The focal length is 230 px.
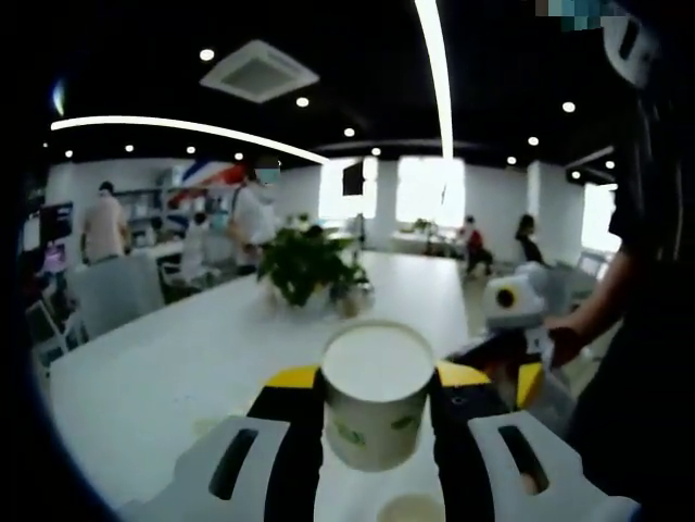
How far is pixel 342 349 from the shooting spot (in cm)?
10.6

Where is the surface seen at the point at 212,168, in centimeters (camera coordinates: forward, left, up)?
(417.6, 378.8, 237.5)

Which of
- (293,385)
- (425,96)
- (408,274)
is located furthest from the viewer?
(425,96)

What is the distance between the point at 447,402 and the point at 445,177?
17.974 feet

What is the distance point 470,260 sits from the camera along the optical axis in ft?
12.194

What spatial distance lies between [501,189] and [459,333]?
16.263ft

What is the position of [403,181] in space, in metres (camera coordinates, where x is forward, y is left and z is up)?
(5.193, -0.764, 2.054)

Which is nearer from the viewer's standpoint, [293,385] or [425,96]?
[293,385]

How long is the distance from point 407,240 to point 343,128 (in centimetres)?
266.7

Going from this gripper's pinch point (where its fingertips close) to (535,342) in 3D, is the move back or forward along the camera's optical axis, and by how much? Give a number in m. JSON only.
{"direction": "forward", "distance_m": 0.081}

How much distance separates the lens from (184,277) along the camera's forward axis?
1.759m

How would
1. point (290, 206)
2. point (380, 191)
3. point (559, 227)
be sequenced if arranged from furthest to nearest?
point (290, 206), point (380, 191), point (559, 227)

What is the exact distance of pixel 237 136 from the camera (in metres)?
3.076

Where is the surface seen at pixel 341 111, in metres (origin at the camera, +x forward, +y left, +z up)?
(3.235, 0.500, 2.628)

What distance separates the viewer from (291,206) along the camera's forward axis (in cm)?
619.7

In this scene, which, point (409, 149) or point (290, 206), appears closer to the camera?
point (409, 149)

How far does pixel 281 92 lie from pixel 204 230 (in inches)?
67.93

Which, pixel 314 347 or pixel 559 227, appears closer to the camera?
pixel 314 347

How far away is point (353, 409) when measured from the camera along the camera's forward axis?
0.087m

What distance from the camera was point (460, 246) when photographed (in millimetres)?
3217

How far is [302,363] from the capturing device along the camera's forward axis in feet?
1.806

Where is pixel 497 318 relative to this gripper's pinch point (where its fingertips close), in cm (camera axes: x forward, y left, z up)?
(12.7, -15.9, -1.2)

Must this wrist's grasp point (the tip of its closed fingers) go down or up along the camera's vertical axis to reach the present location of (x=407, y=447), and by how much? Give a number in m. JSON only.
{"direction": "down", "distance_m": 0.053}

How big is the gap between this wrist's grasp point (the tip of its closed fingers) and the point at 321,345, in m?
0.568

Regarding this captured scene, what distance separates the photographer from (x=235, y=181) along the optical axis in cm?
486.3

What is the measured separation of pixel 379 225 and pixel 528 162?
394.1 centimetres

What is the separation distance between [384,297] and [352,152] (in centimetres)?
531.4
